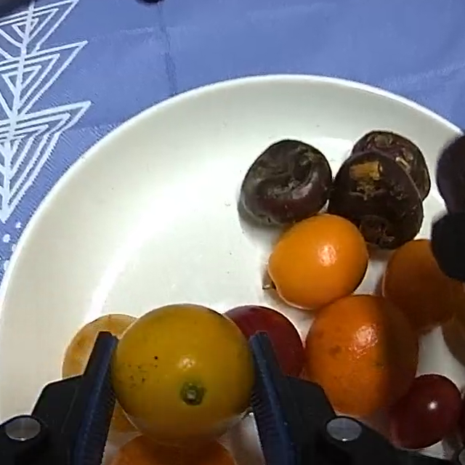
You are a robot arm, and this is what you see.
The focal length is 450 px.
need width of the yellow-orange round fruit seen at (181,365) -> 3 cm
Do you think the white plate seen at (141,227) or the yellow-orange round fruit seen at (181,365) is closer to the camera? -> the yellow-orange round fruit
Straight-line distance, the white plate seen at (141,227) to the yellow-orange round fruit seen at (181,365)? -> 11 cm
